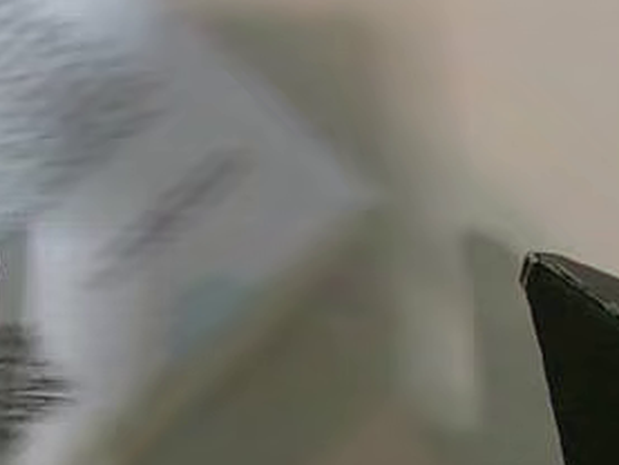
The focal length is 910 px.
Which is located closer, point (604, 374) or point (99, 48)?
point (604, 374)

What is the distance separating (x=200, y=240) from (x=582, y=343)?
0.168 feet

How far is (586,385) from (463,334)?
0.101ft

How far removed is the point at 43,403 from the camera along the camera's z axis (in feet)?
0.373

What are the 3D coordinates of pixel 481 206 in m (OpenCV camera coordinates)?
(0.024, -0.004, 0.134)

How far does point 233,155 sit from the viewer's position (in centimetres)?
13.0

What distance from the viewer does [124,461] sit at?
113mm

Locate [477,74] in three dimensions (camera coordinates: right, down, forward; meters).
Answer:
(0.025, -0.024, 0.142)

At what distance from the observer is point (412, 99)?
0.455ft

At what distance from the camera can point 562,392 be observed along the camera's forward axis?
10.4 cm

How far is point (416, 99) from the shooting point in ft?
0.455

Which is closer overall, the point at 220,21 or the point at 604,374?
the point at 604,374

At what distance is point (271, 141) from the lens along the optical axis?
132 mm

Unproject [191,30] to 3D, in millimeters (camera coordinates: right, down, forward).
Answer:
(-18, -31, 137)

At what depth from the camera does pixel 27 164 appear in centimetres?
12.4

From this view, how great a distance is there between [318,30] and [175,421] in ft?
0.207

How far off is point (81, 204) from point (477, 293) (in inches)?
2.20

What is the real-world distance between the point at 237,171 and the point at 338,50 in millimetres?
26

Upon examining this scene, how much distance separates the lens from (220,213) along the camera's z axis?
126mm
